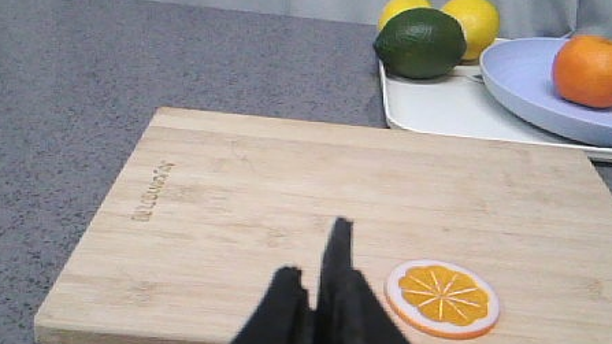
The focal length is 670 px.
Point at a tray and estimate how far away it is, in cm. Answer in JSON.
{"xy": [453, 104], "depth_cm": 61.8}
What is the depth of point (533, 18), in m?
0.809
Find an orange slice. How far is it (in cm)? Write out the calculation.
Location: (436, 296)
Edges: (386, 285), (498, 313)
Span in the image = sqrt((498 - 386)^2 + (313 - 285)^2) = 115 px
Physical span: about 5.7 cm
Distance = focal length * physical span / span in the image = 670 * 5.7 / 115 = 33.2 cm
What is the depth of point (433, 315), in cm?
33.1
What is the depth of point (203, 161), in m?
0.452
